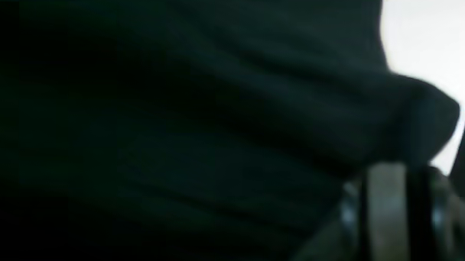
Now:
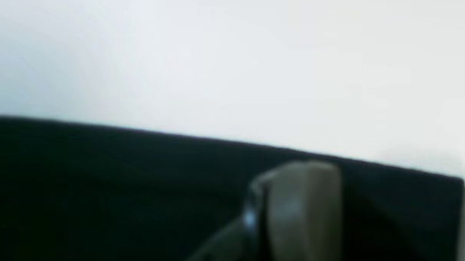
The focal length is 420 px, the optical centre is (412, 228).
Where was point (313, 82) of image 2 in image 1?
out of view
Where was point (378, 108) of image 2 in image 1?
out of view
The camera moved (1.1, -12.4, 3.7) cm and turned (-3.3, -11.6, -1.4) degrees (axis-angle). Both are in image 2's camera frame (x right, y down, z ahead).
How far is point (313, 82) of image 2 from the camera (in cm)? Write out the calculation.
Same point in image 1: out of view, so can't triangulate
Depth ≈ 11.6 cm
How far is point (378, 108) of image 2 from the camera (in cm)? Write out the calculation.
Same point in image 1: out of view, so can't triangulate
Depth ≈ 11.7 cm
